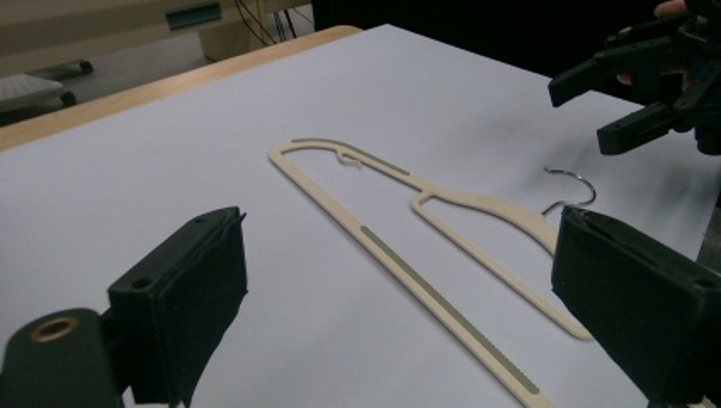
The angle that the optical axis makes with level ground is 43 degrees.
